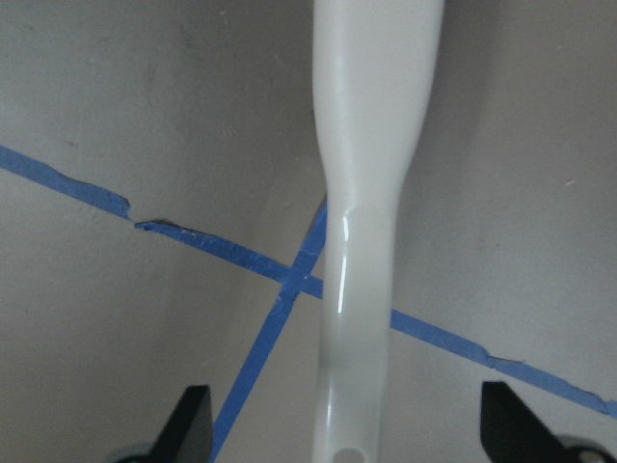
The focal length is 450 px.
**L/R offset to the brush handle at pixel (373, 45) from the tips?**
7 mm to the right

